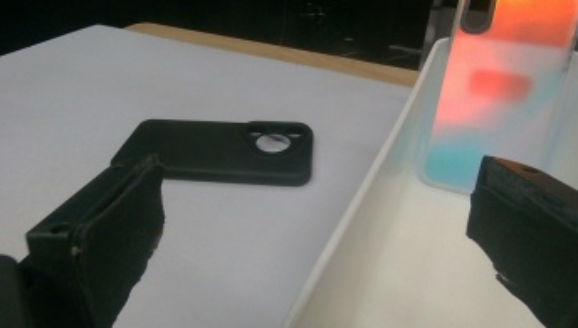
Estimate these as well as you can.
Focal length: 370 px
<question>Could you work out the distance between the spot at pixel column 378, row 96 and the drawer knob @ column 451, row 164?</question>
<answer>I don't see the drawer knob anywhere in the frame.</answer>
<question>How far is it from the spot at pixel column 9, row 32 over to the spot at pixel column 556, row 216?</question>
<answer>131.3 cm</answer>
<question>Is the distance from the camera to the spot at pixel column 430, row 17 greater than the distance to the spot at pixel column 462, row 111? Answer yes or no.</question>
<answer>yes</answer>
